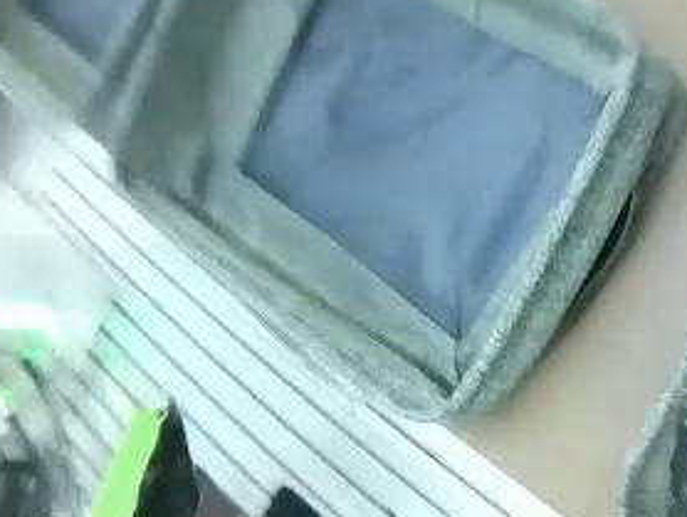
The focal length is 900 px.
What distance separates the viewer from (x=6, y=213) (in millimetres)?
1010

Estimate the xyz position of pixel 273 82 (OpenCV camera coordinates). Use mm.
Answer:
(-49, -119, 601)

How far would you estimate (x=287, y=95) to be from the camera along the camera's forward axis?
59.8 centimetres

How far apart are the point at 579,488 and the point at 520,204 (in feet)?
0.53

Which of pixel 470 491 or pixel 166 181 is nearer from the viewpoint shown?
pixel 166 181

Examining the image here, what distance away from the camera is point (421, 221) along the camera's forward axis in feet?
1.74

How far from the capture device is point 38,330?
0.89 meters

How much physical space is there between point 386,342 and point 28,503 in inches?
22.58

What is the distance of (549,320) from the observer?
44.1cm

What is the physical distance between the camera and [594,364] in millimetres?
472

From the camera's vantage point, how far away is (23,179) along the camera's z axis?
100.9 cm

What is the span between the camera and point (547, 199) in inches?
18.86

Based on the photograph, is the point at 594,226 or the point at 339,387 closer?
the point at 594,226

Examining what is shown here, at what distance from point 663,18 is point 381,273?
0.735 ft

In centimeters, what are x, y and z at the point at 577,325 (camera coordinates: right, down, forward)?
(12.8, 3.8, 48.0)

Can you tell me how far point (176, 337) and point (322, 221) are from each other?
318 mm

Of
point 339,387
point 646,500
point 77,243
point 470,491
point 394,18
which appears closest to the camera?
point 646,500

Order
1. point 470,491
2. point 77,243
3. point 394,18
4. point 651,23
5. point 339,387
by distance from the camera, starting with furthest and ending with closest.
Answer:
1. point 77,243
2. point 339,387
3. point 470,491
4. point 394,18
5. point 651,23

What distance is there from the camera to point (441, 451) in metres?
0.67

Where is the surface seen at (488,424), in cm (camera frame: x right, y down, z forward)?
(8.1, 9.5, 50.0)

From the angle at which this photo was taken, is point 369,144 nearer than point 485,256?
No

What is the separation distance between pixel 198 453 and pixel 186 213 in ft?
1.08

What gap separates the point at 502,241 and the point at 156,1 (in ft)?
0.98
